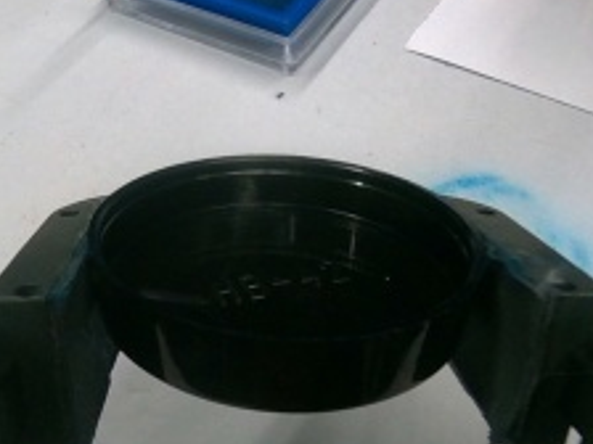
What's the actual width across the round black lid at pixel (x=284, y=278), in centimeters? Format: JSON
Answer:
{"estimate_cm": 5.7}
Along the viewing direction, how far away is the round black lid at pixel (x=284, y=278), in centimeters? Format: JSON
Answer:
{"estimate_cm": 10.1}
